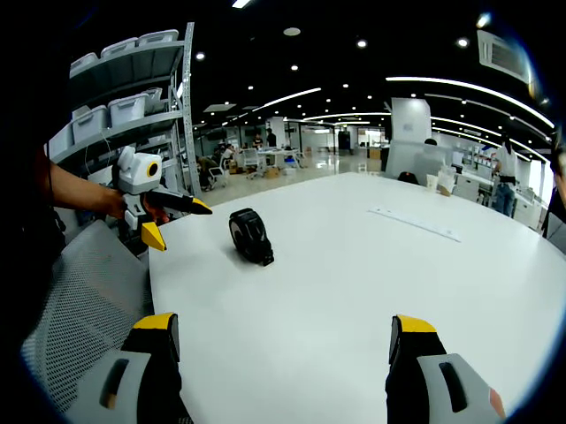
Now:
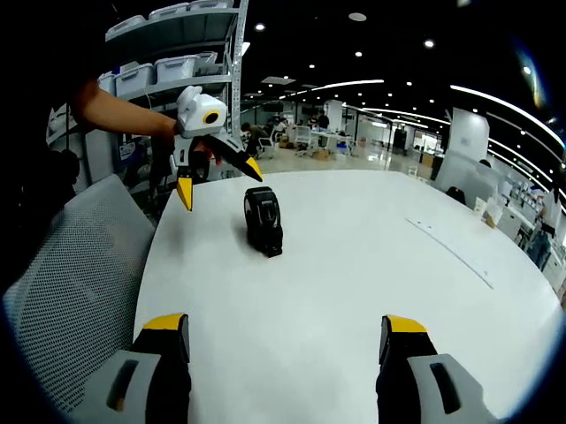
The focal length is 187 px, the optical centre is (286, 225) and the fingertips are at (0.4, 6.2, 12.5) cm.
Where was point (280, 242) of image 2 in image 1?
[270, 252]
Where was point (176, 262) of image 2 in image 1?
[179, 290]
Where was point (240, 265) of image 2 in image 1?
[242, 277]
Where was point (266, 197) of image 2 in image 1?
[251, 216]
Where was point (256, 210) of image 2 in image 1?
[245, 228]
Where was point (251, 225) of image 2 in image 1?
[242, 243]
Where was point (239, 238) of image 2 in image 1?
[231, 256]
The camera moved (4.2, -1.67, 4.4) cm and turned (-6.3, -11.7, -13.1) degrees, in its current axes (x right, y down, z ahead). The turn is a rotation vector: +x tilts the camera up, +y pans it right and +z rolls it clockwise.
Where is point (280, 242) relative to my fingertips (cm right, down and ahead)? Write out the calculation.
Match in image 1: (270, 252)
Lens distortion: small
Corrected for the turn = (270, 252) rotated by (6.3, 11.7, 13.1) degrees = (305, 231)
Parallax in x = 305 - 280 = 25 px
Pixels from centre = 305 - 286 = 19 px
Depth = (focal length · move right - pixels from centre · move ahead) / parallax = (187 · 4.2 - 19 · 4.4) / 25 = (785.4 - 83.6) / 25 = 701.8 / 25 = 28.1 cm
Right of the camera ≈ -0.9 cm
Down from the camera ≈ 2.7 cm
From the fingertips = (right, down, depth) - fingertips = (-0.9, 2.7, 28.1) - (0.4, 6.2, 12.5) = (-1.3, -3.5, 15.6) cm
Between the fingers? no
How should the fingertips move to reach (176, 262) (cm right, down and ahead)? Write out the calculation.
Match in image 1: (179, 290)
Lens distortion: noticeable, but triangulation still works here
Corrected for the turn = (179, 290) rotated by (6.3, 11.7, 13.1) degrees = (218, 244)
Parallax in x = 218 - 176 = 42 px
Pixels from centre = 218 - 286 = -68 px
Depth = (focal length · move right - pixels from centre · move ahead) / parallax = (187 · 4.2 - (-68) · 4.4) / 42 = (785.4 - (-299.2)) / 42 = 1084.6 / 42 = 25.8 cm
Right of the camera ≈ -17.5 cm
Down from the camera ≈ 6.0 cm
From the fingertips = (right, down, depth) - fingertips = (-17.5, 6.0, 25.8) - (0.4, 6.2, 12.5) = (-17.9, -0.2, 13.3) cm
Between the fingers? no
